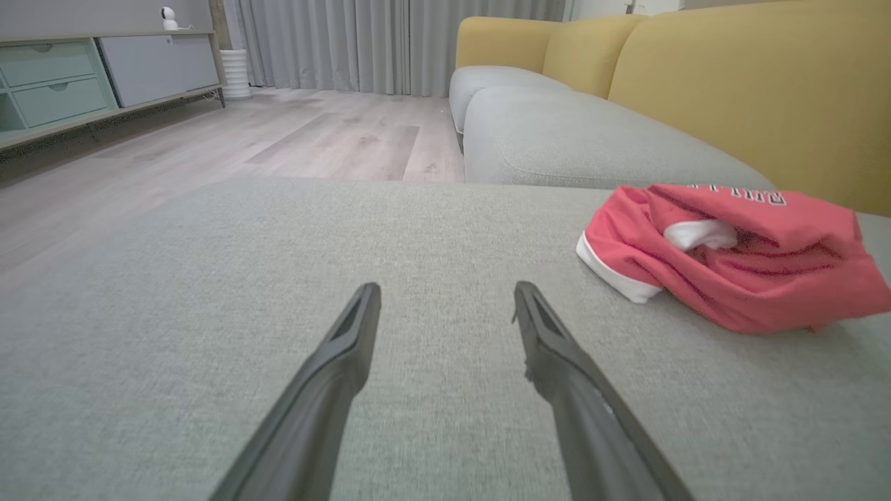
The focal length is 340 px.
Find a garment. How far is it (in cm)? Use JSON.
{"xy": [756, 255], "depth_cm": 19.5}
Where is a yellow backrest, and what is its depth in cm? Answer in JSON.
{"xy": [762, 75], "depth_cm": 72.6}
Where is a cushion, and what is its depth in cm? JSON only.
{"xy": [546, 138], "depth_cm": 69.0}
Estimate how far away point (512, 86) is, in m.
1.34
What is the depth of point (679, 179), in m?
0.59
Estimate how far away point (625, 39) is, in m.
1.40
